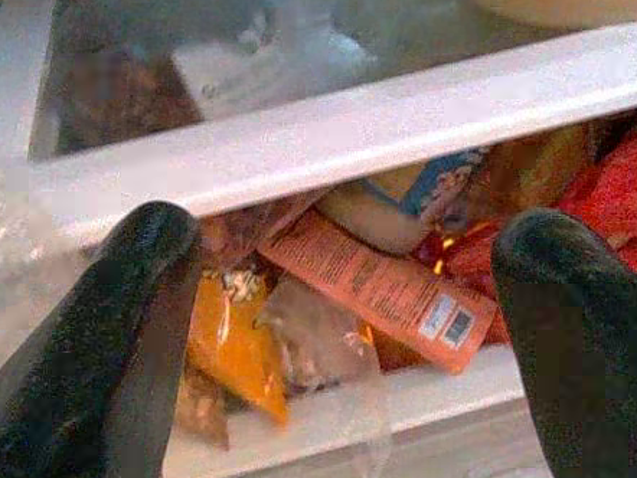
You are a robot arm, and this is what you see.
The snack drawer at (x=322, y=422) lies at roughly 15 in from the camera.
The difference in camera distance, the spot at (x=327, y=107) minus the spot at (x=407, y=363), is -7 in.
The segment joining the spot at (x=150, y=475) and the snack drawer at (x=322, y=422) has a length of 13 in.
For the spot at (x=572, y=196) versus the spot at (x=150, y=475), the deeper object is the spot at (x=572, y=196).
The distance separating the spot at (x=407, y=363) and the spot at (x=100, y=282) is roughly 13 in.
